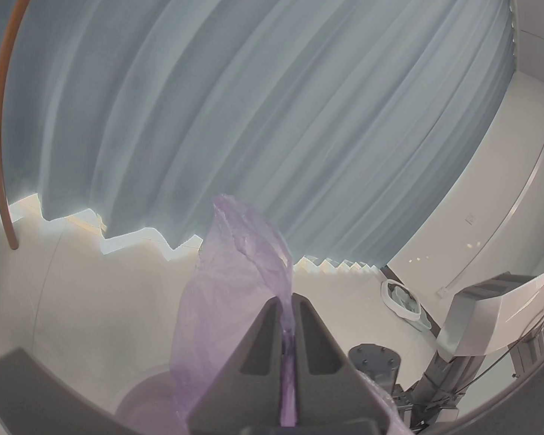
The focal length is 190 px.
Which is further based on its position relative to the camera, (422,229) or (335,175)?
(422,229)

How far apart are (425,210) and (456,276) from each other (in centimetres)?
68.4

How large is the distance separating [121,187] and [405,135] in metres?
1.027

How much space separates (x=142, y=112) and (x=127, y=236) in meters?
0.446

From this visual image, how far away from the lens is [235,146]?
1.585 ft

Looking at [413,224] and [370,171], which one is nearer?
[370,171]

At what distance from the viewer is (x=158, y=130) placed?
0.379m

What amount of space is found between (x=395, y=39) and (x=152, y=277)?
1.093m

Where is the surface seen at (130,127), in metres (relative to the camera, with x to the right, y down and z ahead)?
(-0.297, -0.178, 0.324)

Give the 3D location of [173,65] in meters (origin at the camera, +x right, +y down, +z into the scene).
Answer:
(-0.191, -0.279, 0.278)

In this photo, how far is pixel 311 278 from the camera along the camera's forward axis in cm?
106.4

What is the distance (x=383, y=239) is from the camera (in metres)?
1.219

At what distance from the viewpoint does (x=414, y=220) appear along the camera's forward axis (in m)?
1.271

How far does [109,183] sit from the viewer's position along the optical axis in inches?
14.89

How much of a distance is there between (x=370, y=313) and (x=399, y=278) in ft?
2.519

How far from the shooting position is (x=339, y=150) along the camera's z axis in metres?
0.629

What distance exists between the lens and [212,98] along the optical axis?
40.8 cm

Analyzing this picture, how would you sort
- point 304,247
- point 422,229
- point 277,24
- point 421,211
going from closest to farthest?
1. point 277,24
2. point 304,247
3. point 421,211
4. point 422,229

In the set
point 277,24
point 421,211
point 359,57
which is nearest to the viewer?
point 277,24

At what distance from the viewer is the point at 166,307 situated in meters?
0.508

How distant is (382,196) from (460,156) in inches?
34.92

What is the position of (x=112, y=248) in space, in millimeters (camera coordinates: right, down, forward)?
(-498, 107, 512)

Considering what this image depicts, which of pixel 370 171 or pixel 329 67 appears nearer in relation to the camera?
pixel 329 67
